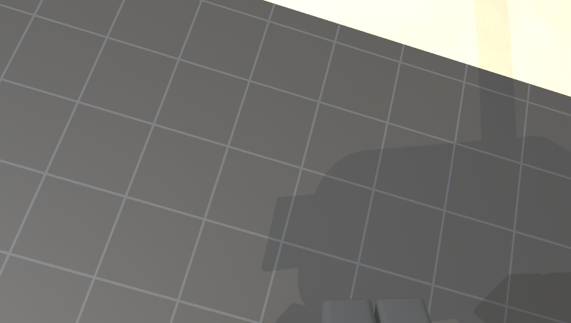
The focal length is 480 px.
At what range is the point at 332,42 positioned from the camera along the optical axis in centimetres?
23.3

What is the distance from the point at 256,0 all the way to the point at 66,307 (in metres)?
0.16

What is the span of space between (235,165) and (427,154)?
3.54 inches

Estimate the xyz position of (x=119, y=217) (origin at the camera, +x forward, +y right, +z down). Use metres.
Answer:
(0.194, -0.068, 0.023)

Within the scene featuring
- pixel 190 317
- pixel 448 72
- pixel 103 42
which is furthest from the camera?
pixel 448 72

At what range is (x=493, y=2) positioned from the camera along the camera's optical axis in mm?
255

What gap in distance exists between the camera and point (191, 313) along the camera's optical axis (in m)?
0.19

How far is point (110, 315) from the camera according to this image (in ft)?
0.60

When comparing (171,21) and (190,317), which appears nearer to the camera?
(190,317)

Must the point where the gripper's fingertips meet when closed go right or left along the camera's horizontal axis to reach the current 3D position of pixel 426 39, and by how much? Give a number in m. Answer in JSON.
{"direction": "right", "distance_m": 0.048}

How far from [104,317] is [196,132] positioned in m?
0.08

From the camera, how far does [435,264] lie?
8.15 inches

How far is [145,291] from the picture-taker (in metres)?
0.19

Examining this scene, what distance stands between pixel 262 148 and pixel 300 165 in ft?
0.06

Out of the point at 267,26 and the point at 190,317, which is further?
the point at 267,26

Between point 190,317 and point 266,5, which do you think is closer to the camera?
point 190,317

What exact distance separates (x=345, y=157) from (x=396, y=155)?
2.4 cm

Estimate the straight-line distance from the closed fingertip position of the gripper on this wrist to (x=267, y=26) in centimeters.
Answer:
15.1

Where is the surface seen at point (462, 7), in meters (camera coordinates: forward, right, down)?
(0.251, 0.093, -0.081)

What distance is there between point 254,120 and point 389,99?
0.07m

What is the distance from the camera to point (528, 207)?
0.726 ft

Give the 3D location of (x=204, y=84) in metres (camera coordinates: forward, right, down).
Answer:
(0.217, -0.037, -0.035)

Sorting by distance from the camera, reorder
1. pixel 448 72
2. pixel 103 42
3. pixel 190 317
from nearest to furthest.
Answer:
pixel 190 317, pixel 103 42, pixel 448 72

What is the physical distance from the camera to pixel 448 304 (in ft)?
0.67

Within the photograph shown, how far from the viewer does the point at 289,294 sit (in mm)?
195

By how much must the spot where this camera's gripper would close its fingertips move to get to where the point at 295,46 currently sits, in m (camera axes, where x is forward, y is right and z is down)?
(0.096, -0.019, -0.101)
